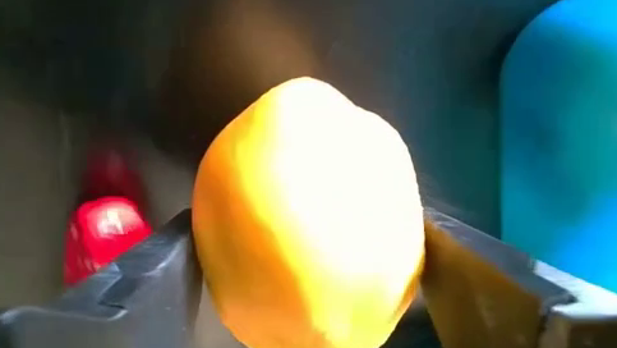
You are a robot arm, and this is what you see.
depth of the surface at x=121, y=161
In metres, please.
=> 0.105 metres
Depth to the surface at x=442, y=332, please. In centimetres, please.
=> 9.3 centimetres
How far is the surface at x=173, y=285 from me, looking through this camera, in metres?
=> 0.075 metres
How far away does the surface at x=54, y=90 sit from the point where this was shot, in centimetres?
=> 8.7 centimetres
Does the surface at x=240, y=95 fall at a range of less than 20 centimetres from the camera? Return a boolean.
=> true
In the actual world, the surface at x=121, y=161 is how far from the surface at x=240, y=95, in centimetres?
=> 3.6 centimetres
